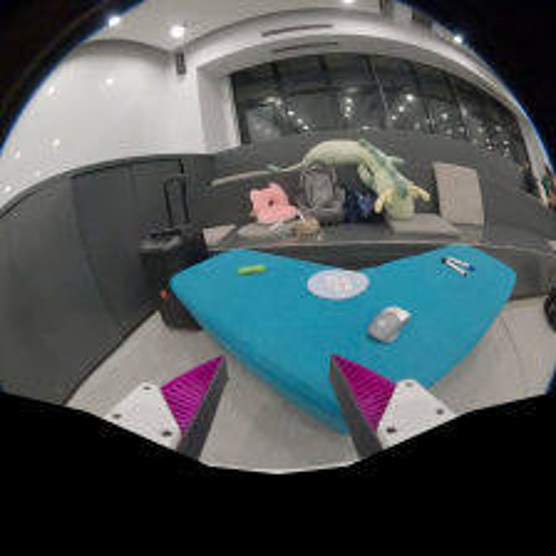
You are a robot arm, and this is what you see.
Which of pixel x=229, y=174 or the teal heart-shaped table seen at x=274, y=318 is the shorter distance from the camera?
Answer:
The nearer one is the teal heart-shaped table seen at x=274, y=318.
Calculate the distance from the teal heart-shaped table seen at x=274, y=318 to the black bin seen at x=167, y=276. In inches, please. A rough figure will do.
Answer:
They're about 30 in apart.
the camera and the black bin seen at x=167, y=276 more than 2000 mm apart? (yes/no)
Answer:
no
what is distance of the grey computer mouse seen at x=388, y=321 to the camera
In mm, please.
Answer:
The depth is 429 mm.
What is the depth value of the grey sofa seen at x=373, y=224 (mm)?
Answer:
About 1303 mm from the camera.
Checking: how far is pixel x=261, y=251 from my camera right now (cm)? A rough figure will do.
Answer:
118 cm, roughly.
